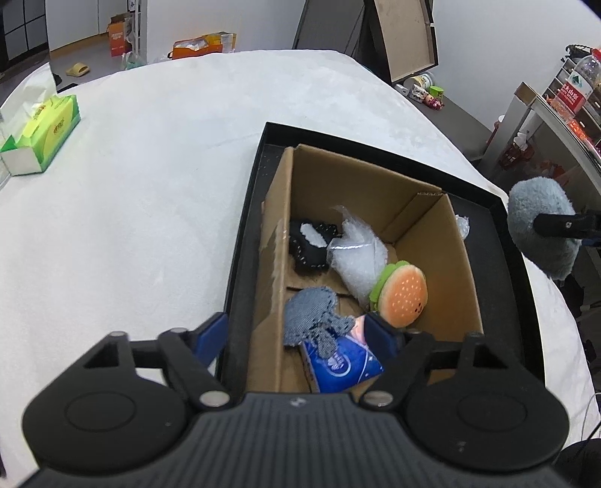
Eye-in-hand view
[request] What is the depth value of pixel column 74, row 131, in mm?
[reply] 318mm
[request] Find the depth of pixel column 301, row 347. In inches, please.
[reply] 8.1in
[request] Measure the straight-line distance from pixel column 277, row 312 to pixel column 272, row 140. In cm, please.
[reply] 27.7cm
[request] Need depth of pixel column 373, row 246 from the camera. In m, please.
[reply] 0.254m
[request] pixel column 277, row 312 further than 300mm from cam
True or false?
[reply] false
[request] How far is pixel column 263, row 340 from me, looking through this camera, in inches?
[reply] 6.2in
